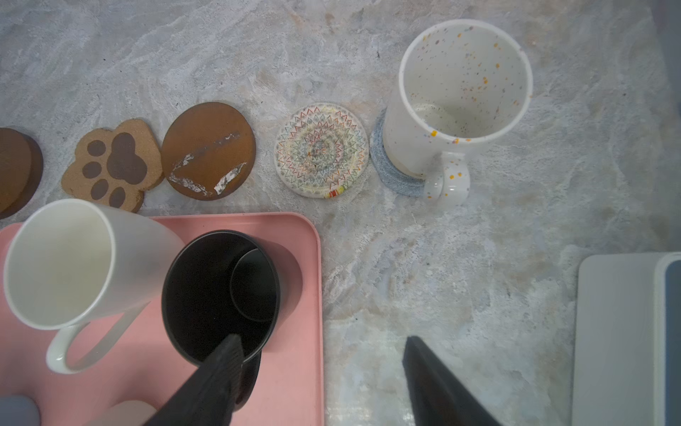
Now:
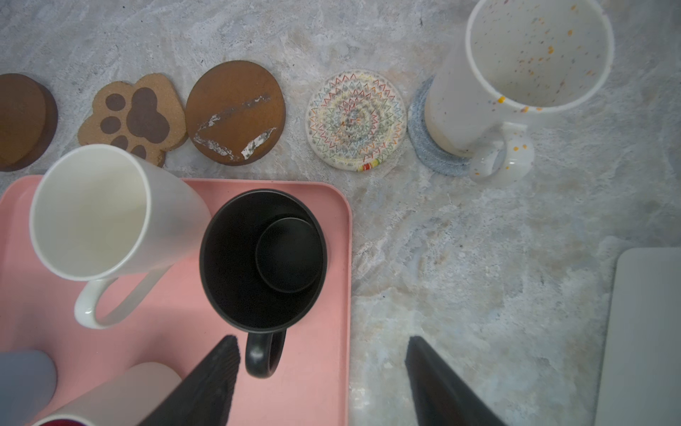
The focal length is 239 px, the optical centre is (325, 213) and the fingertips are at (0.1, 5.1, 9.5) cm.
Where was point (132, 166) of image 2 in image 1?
[98, 217]
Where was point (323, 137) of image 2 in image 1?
[291, 168]
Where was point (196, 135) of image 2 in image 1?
[171, 175]
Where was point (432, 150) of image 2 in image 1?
[394, 174]
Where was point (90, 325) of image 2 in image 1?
[63, 371]
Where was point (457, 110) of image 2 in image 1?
[403, 141]
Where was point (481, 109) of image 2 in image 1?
[420, 141]
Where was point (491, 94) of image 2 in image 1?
[425, 129]
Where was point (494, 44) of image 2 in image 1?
[438, 75]
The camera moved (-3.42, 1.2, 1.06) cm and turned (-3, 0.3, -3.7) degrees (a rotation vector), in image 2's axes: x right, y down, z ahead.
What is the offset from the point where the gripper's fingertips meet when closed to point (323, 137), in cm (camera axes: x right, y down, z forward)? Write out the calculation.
Match in image 1: (291, 168)
Lens distortion: small
Without the rotation = (291, 168) rotated by (3, -0.3, 3.7) degrees = (293, 153)
Disparity in x = 293 - 323 = -30 px
Pixels from centre = 293 - 325 = -32 px
Depth = (focal length * move right - pixels from centre * move ahead) / disparity = (239 * (-3.42) - (-32) * 1.06) / (-30) = (-817.38 - (-33.92)) / (-30) = -783.46 / (-30) = 26.1 cm
Right of the camera ~ -0.2 cm
Down from the camera ~ -7.7 cm
From the fingertips = (right, down, depth) - fingertips = (-0.2, -7.7, 26.1) - (0.1, 5.1, 9.5) = (-0.3, -12.8, 16.6) cm
Would the fingertips close on that exact spot? no
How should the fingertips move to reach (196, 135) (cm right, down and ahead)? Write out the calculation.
Match in image 1: (171, 175)
Lens distortion: small
Without the rotation = (171, 175) rotated by (3, -0.3, 3.7) degrees = (171, 152)
Disparity in x = 171 - 196 = -25 px
Pixels from centre = 171 - 325 = -154 px
Depth = (focal length * move right - pixels from centre * move ahead) / disparity = (239 * (-3.42) - (-154) * 1.06) / (-25) = (-817.38 - (-163.24)) / (-25) = -654.14 / (-25) = 26.2 cm
Right of the camera ~ -14.1 cm
Down from the camera ~ -7.9 cm
From the fingertips = (right, down, depth) - fingertips = (-14.1, -7.9, 26.2) - (0.1, 5.1, 9.5) = (-14.2, -13.0, 16.7) cm
Would the fingertips close on that exact spot? no
